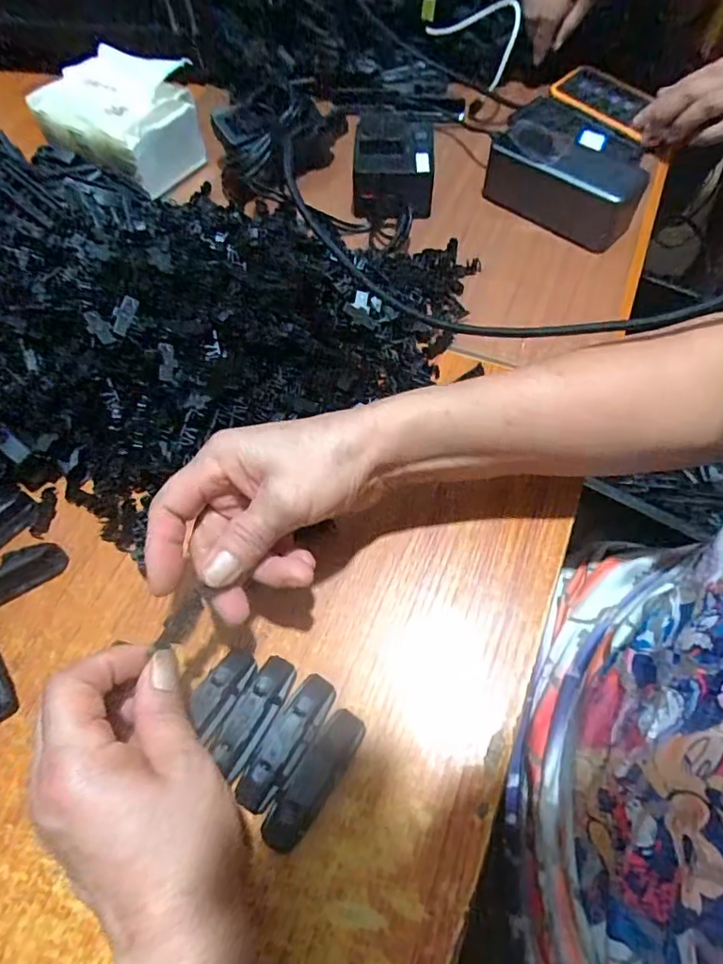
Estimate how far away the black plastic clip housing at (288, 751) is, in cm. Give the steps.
Edges: (324, 679), (243, 807)
True size ≈ 8.3 cm
Apparent size = sqrt((324 - 243)^2 + (807 - 679)^2) = 151 px
Focal length ≈ 540 px
Depth = focal length * true size / apparent size = 540 * 8.3 / 151 = 29.7 cm
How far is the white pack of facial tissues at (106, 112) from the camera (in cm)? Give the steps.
Edges: (28, 107), (197, 108)
True size ≈ 16.2 cm
Apparent size = sqrt((197 - 28)^2 + (108 - 107)^2) = 169 px
Depth = focal length * true size / apparent size = 540 * 16.2 / 169 = 51.8 cm
